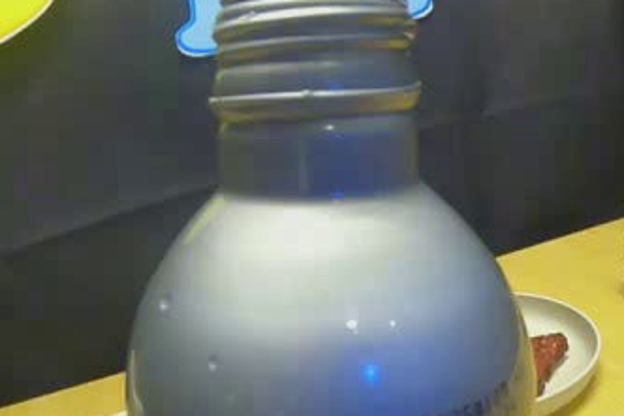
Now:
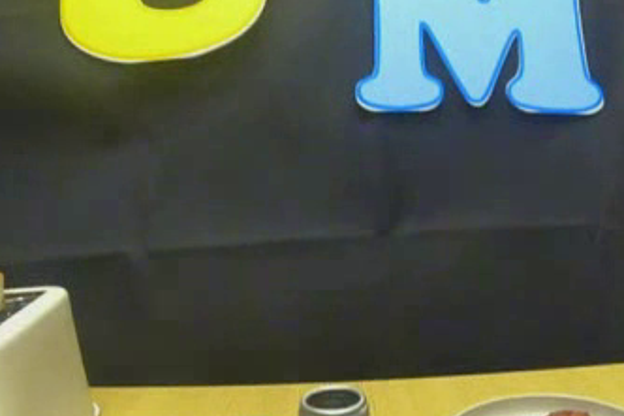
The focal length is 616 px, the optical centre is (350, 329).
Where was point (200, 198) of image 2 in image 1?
[36, 185]
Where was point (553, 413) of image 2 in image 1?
hidden
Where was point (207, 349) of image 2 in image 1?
[88, 340]
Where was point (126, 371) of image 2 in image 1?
[11, 386]
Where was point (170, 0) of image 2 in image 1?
out of view
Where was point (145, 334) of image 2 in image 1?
[19, 340]
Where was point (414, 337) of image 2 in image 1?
hidden
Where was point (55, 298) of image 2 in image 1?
out of view
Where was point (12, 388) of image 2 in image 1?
out of view
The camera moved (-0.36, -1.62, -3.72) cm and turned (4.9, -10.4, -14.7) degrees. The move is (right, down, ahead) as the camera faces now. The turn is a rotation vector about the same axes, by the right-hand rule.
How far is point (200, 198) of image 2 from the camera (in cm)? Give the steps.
Match in image 1: (36, 185)
Lens distortion: too large to triangulate
Depth ≈ 69.0 cm
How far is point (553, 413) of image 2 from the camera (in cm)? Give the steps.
Match in image 1: hidden, so can't triangulate
Depth ≈ 53.8 cm
